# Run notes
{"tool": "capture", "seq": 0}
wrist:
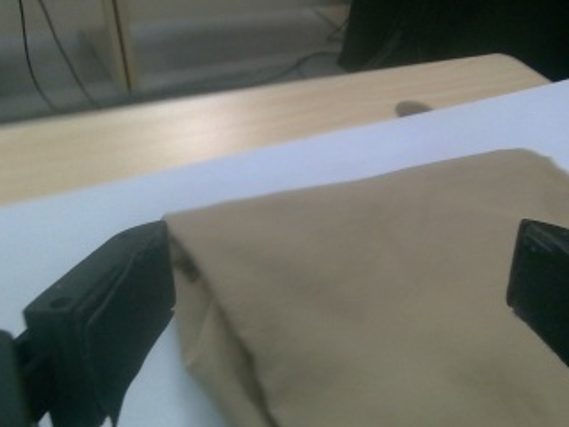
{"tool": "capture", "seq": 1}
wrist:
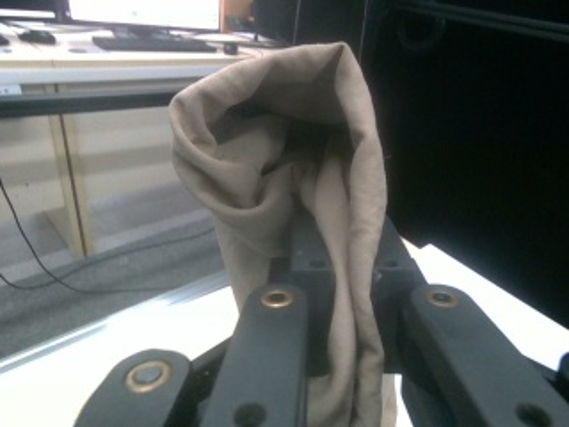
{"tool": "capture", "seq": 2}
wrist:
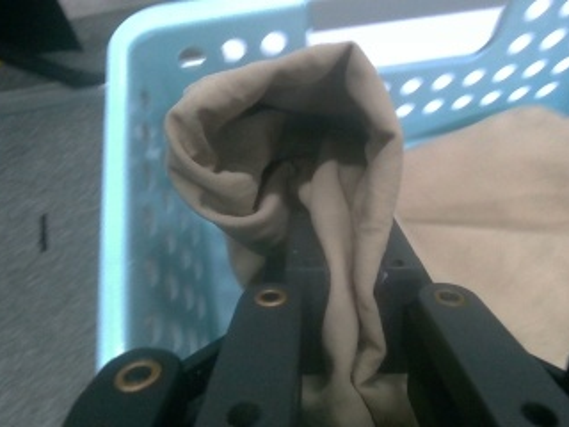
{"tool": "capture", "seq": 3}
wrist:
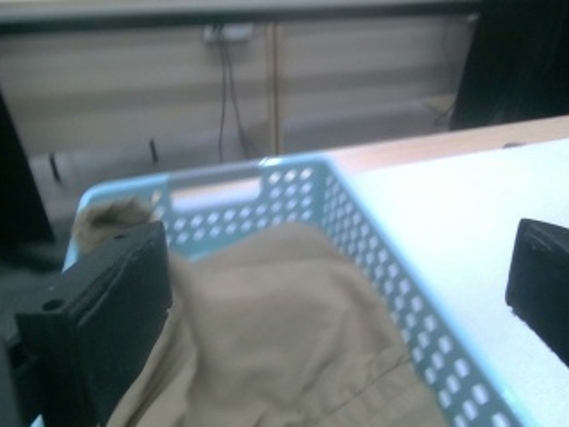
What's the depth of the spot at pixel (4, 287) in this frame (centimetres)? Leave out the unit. 120.9
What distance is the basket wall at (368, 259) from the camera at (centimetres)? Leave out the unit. 29.1
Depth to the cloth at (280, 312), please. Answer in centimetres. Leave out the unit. 26.6
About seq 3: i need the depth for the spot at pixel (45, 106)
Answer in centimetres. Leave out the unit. 129.3
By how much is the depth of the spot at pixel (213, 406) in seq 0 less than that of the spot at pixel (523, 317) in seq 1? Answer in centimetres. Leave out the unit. 36.5
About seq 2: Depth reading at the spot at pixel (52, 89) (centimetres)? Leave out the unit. 108.8
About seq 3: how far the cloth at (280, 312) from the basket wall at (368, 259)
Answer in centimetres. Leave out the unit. 7.9
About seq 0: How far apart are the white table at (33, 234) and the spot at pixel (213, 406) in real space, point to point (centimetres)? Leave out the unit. 13.4
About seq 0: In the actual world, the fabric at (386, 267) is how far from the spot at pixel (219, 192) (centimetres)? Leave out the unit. 11.4
